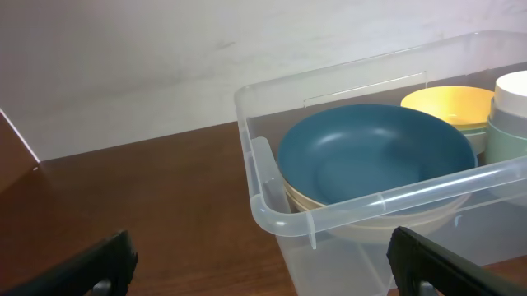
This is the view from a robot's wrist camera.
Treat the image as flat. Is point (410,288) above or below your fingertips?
Point (410,288) appears below the fingertips in the image.
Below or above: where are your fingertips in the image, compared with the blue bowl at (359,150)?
The fingertips appear below the blue bowl at (359,150) in the image.
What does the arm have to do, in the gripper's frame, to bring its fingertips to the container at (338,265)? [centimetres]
Should be 7.2 cm to the right, 14.4 cm down and 11.1 cm forward.
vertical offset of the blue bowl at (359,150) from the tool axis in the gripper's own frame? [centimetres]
The up/down move of the end effector in its own frame that lines it up with the blue bowl at (359,150) is 9.4 cm down.
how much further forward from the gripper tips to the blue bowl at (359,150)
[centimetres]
Around 26.2 cm forward.
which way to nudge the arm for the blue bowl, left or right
Right, no doubt.
